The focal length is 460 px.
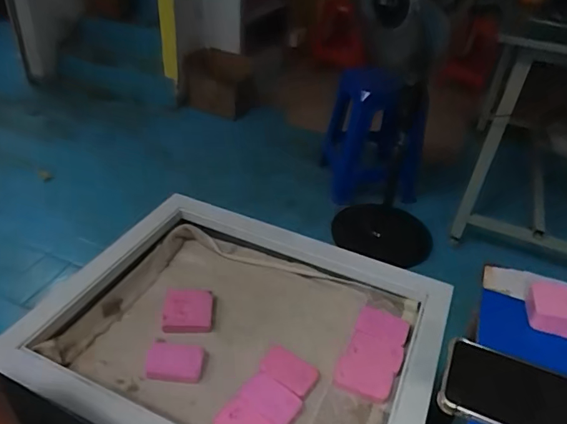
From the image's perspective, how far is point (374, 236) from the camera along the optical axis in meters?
1.665

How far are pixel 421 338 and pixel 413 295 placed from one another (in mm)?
88

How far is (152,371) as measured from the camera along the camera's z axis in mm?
591

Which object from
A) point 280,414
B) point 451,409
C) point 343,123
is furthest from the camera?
point 343,123

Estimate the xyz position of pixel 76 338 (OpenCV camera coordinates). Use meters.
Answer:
(-0.286, 0.176, 0.633)

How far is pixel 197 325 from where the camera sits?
2.123 feet

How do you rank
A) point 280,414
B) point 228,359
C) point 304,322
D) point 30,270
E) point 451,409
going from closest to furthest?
point 451,409, point 280,414, point 228,359, point 304,322, point 30,270

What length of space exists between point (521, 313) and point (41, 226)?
1668mm

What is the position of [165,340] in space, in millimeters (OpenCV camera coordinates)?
(-166, 180, 641)

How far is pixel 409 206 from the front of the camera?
1.987 metres

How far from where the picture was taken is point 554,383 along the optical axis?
40.4cm

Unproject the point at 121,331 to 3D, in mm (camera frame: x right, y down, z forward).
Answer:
(-228, 168, 645)

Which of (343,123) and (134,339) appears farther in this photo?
(343,123)

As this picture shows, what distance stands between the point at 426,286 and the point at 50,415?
1.665ft

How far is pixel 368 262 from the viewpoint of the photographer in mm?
729

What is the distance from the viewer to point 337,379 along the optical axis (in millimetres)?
601

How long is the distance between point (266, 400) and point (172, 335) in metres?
0.170

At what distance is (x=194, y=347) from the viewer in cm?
61.2

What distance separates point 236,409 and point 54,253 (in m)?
1.316

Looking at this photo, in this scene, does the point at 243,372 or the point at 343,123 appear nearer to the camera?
the point at 243,372

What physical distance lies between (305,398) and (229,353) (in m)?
0.123

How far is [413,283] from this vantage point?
0.697m

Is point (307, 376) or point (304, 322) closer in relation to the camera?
point (307, 376)
